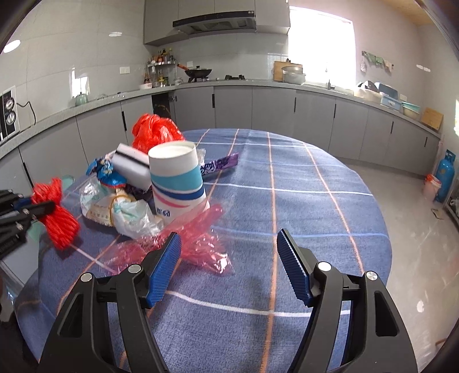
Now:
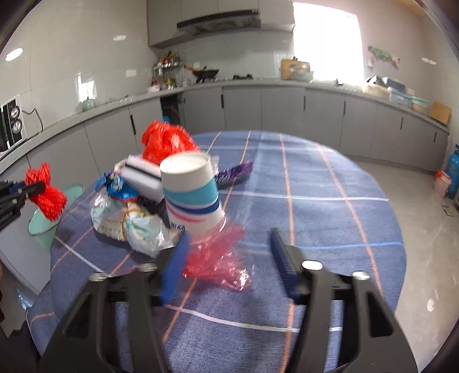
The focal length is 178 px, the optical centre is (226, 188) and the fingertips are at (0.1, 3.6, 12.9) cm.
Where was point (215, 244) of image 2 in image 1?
[198, 228]
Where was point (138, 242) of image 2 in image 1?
[124, 224]
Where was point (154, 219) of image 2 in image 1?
[141, 204]
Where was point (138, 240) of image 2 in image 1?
[124, 223]
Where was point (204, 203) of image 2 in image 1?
[188, 189]
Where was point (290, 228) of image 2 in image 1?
[272, 217]
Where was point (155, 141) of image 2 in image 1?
[145, 130]
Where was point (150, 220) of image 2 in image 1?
[137, 204]
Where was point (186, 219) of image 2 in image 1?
[171, 205]
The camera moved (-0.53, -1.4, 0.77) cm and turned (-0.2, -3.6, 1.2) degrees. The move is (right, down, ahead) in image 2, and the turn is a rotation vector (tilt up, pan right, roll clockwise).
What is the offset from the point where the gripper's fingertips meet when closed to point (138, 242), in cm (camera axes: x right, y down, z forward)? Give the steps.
Same point in image 1: (124, 224)
Lens distortion: large, but it mostly cancels out here
Corrected for the turn = (124, 224) rotated by (0.2, 3.6, -1.2) degrees = (139, 224)
Disparity in y = 224 - 242 = -18 px
Pixels from centre = 224 - 188 = 36 px
Depth = (focal length · move down - pixels from centre · move ahead) / disparity = (178 · (-1.4) - 36 · 0.77) / (-18) = (-249.2 - 27.72) / (-18) = -276.92 / (-18) = 15.4 cm
Right of the camera ≈ -8.7 cm
Down from the camera ≈ 5.3 cm
From the fingertips = (right, down, depth) - fingertips = (-8.7, 5.3, 15.4) - (0.1, 3.6, 12.9) = (-8.8, 1.7, 2.5) cm
Between the fingers? no
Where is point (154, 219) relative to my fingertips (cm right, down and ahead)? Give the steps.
Same point in image 1: (141, 204)
Lens distortion: too large to triangulate
Depth ≈ 16.5 cm
Right of the camera ≈ -7.2 cm
Down from the camera ≈ 3.2 cm
From the fingertips = (right, down, depth) - fingertips = (-7.2, 3.2, 16.5) - (0.1, 3.6, 12.9) = (-7.3, -0.4, 3.6) cm
Between the fingers? no
